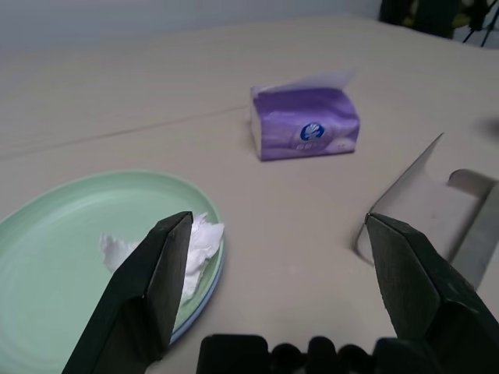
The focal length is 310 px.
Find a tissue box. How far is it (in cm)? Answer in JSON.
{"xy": [304, 123], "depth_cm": 33.4}
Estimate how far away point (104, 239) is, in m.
0.194
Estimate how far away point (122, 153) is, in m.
0.377
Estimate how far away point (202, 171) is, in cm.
34.5
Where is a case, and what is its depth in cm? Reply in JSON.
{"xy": [437, 204], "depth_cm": 29.6}
